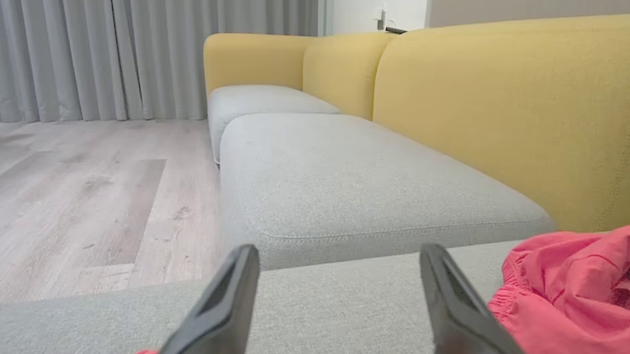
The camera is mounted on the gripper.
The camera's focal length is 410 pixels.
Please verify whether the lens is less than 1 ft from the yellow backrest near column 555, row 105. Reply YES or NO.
NO.
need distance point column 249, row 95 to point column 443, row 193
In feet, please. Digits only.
5.3
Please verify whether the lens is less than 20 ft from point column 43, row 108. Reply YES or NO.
YES.
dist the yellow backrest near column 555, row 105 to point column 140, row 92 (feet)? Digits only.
10.7
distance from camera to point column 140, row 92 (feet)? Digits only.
11.3
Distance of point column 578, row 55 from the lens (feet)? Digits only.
2.5
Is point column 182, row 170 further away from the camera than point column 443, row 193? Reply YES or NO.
YES.
